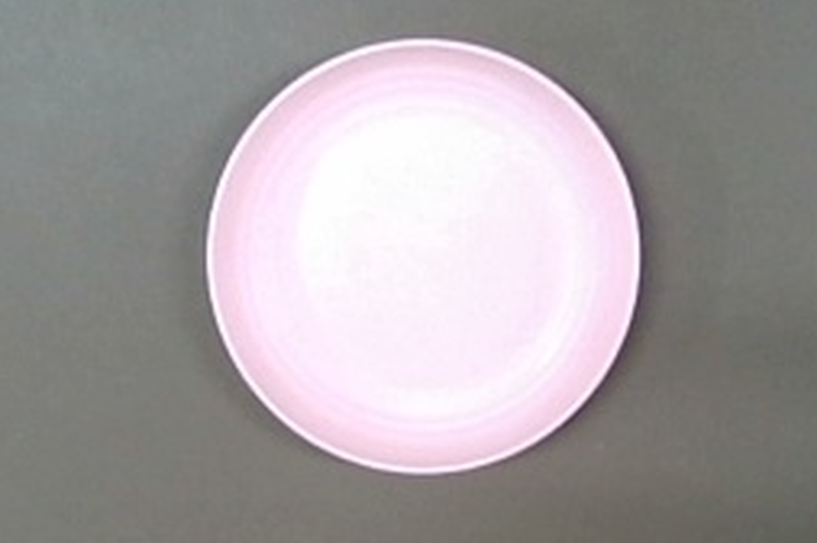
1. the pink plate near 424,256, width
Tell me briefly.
19.9 centimetres or so.
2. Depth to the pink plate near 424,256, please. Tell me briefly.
I'd estimate 58.6 centimetres.
